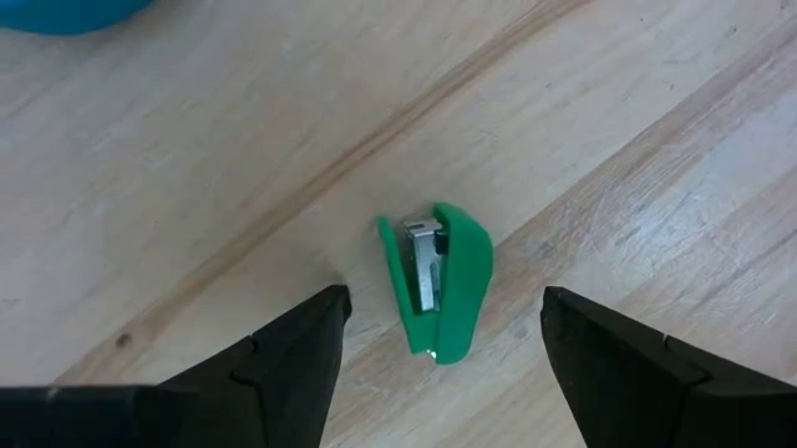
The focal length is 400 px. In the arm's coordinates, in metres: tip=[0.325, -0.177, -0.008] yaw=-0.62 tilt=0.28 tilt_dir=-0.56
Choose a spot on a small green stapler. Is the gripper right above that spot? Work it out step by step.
Small green stapler: at (438, 281)
Spot straight below the gripper: (439, 298)
Gap right in the image ≈ -0.005 m
Gap up in the image ≈ 0.010 m
Image right, in the arm's axes = (cos(yaw), sin(yaw)) = (cos(-0.62), sin(-0.62)) = (0.814, -0.581)
Image up, in the arm's axes = (-sin(yaw), cos(yaw)) = (0.581, 0.814)
Move = gap right × image right + gap up × image up = -0.005 × (0.814, -0.581) + 0.010 × (0.581, 0.814) = (0.002, 0.011) m
Target = tip + move = (0.325, -0.177) + (0.002, 0.011) = (0.327, -0.166) m
Distance to move = √(0.002² + 0.011²) = 0.011 m
Lined up (within 0.02 m)? 0.011 < 0.02, so yes
